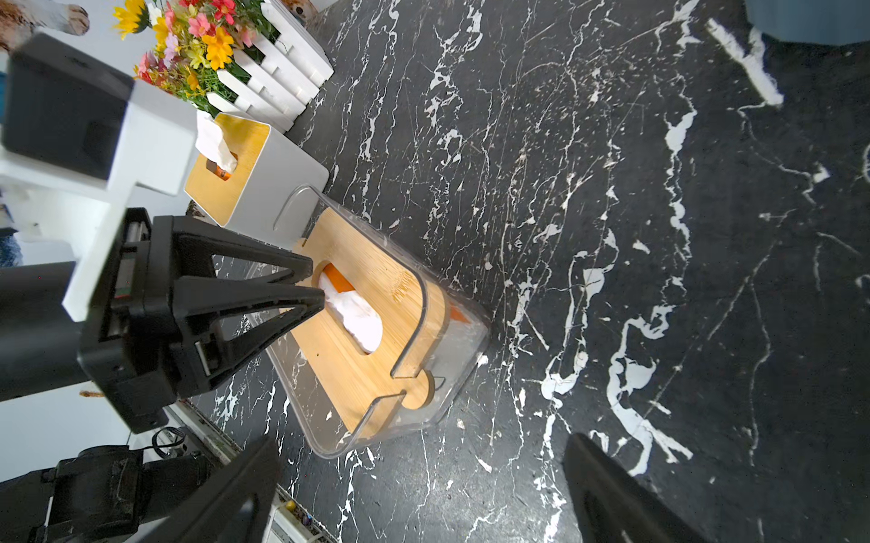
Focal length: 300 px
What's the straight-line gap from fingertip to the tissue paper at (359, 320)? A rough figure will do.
0.14 m.
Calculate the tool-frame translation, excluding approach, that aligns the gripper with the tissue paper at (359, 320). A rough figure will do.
Left by 0.05 m / down by 0.04 m.
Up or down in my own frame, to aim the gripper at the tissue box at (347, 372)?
Down.
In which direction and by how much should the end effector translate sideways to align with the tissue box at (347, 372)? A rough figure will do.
Left by 0.06 m.
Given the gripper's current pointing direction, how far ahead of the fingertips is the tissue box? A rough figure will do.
0.11 m.
